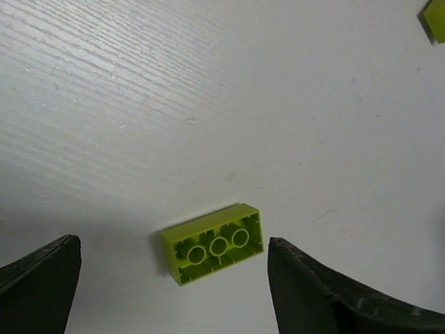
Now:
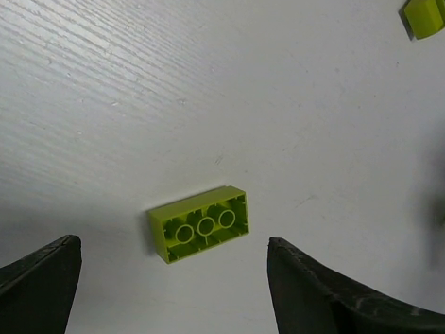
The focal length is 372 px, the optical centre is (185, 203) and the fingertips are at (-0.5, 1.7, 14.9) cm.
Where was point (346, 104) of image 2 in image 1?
[363, 114]
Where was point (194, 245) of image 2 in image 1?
[207, 266]
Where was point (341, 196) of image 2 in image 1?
[361, 208]
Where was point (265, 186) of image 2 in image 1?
[281, 202]
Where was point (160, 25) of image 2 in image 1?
[166, 45]
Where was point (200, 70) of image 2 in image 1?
[209, 88]
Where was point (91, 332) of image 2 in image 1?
out of view
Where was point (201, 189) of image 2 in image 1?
[213, 207]
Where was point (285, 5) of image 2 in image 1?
[296, 16]
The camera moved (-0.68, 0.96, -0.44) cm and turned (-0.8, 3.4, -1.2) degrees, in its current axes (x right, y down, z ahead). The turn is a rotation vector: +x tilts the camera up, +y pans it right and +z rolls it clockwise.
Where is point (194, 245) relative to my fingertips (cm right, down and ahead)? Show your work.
Match in image 1: (207, 266)
Lens distortion: small
Corrected for the turn = (207, 266) rotated by (0.8, -3.4, 1.2) degrees = (184, 261)
Parallax in y = 261 - 245 = 16 px
Pixels from centre = 261 - 203 = 58 px
Depth = (focal length × move down - pixels from centre × move ahead) / parallax = (372 × 0.96 - 58 × (-0.44)) / 16 = (357.12 - (-25.52)) / 16 = 382.64 / 16 = 23.9 cm
Right of the camera = (x - centre x) × depth / focal length = (194 - 185) × 23.9 / 372 = 0.6 cm
Down from the camera = (y - centre y) × depth / focal length = (245 - 203) × 23.9 / 372 = 2.7 cm
Offset = (right, down, depth) - fingertips = (0.6, 2.7, 23.9) - (-0.5, 1.7, 14.9) = (1.1, 1.0, 9.0) cm
Between the fingers? no
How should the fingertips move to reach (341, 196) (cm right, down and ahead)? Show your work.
Match in image 1: (361, 208)
Lens distortion: small, but the shift is too small to rely on once the turn is undone
Estimated depth ≈ 32.6 cm
Right of the camera = (x - centre x) × depth / focal length = (341 - 185) × 32.6 / 372 = 13.7 cm
Down from the camera = (y - centre y) × depth / focal length = (196 - 203) × 32.6 / 372 = -0.6 cm
Offset = (right, down, depth) - fingertips = (13.7, -0.6, 32.6) - (-0.5, 1.7, 14.9) = (14.2, -2.3, 17.7) cm
Between the fingers? no
